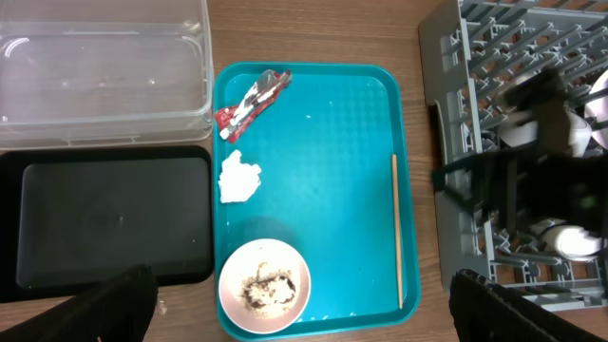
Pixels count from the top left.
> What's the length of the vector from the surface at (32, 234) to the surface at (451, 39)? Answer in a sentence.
Measured point to point, the surface at (32, 234) and the surface at (451, 39) are 26 in apart.
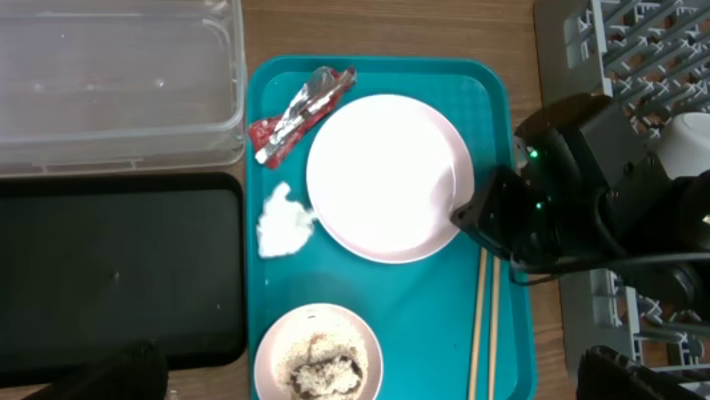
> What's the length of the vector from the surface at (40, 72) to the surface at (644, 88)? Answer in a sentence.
Measured point to point, the surface at (40, 72) and the surface at (644, 88) are 27 in apart.
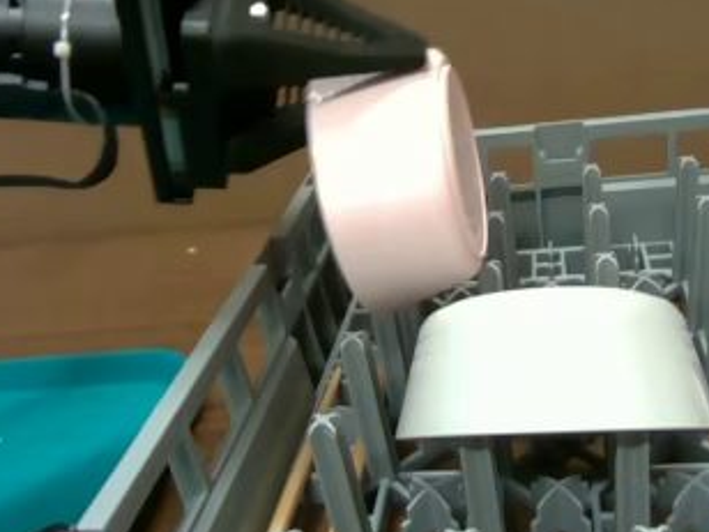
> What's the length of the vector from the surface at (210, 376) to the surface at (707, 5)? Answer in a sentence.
Measured point to point, the surface at (210, 376) and the surface at (707, 5) are 17 in apart.
